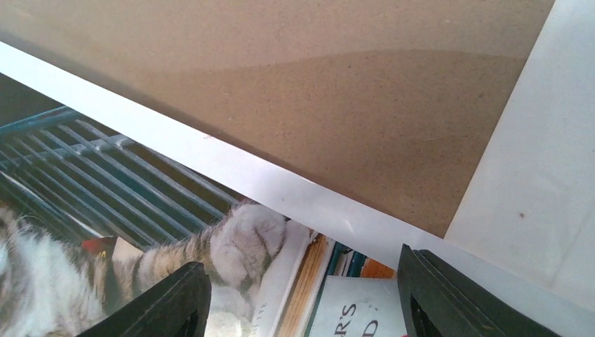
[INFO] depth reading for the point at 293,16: 11.5 centimeters
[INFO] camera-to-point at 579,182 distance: 8.4 centimeters
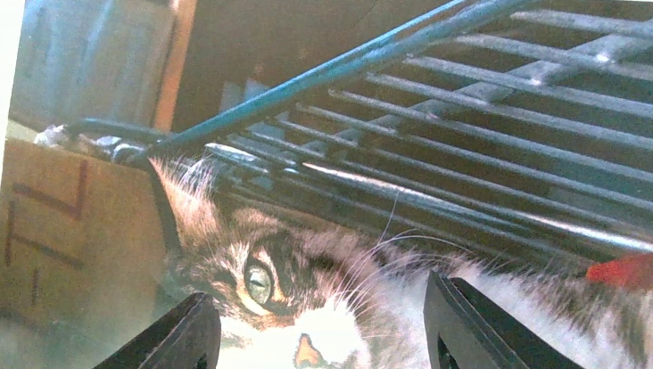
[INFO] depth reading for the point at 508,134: 9.2 centimeters
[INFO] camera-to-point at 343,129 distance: 10.7 centimeters
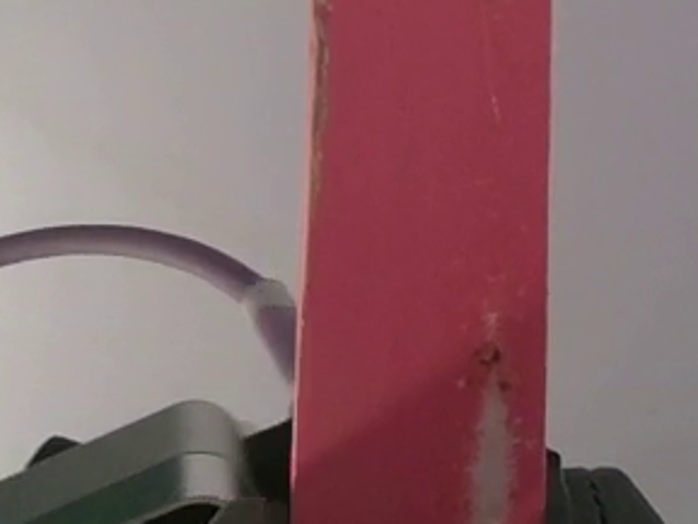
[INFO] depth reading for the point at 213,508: 14.2 centimeters
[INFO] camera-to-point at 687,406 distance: 73.8 centimeters
